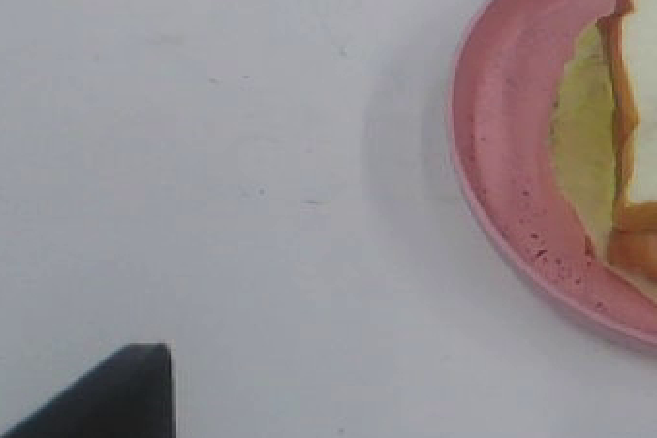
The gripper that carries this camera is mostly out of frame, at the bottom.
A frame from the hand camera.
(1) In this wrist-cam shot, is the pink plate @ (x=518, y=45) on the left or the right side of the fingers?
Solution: That's right.
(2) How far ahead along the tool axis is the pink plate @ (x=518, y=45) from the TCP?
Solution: Still 0.328 m.
